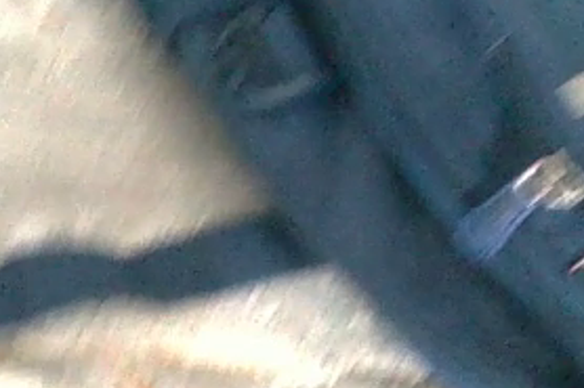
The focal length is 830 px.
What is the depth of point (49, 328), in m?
0.260
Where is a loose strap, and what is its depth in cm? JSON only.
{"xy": [53, 288], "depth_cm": 26.4}
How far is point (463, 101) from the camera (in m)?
0.229
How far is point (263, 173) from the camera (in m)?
0.257
